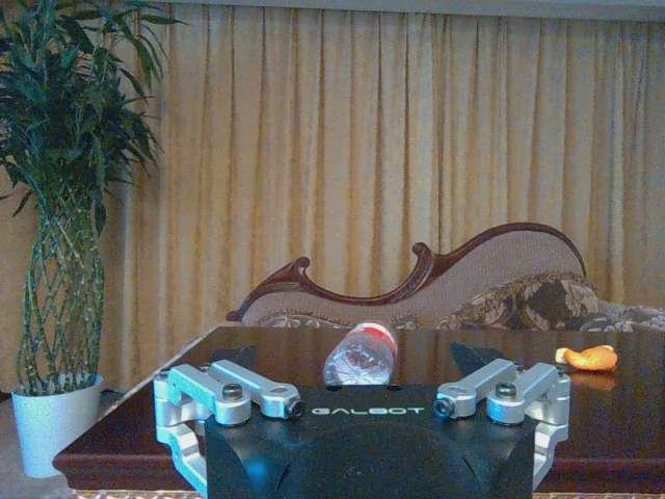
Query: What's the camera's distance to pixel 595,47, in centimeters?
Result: 253cm
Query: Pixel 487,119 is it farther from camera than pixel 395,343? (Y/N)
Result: Y
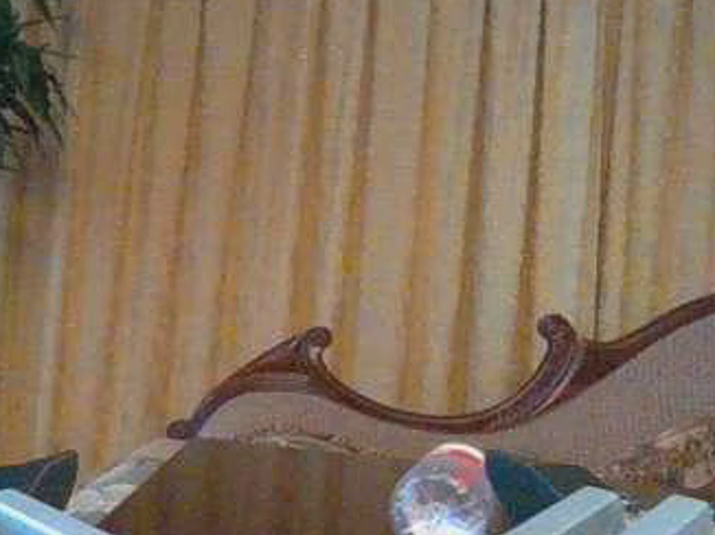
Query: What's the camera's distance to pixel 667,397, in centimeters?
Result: 207cm
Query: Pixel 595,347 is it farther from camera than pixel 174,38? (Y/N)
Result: N
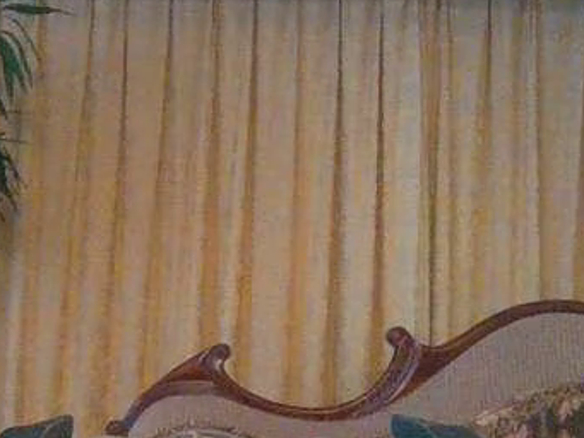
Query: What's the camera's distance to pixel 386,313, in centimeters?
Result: 267cm
